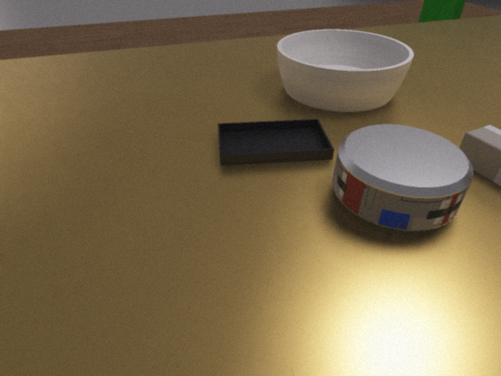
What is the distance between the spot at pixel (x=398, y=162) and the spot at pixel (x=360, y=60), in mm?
255

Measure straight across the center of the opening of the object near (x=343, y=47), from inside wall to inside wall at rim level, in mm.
131

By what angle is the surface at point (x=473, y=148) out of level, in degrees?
90

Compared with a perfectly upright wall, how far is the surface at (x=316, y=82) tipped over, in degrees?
10

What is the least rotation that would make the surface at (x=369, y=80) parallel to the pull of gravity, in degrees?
6

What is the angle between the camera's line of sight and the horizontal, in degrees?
38

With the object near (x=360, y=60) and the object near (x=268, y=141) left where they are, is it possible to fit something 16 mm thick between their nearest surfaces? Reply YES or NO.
YES

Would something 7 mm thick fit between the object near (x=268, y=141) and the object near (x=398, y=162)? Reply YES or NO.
YES

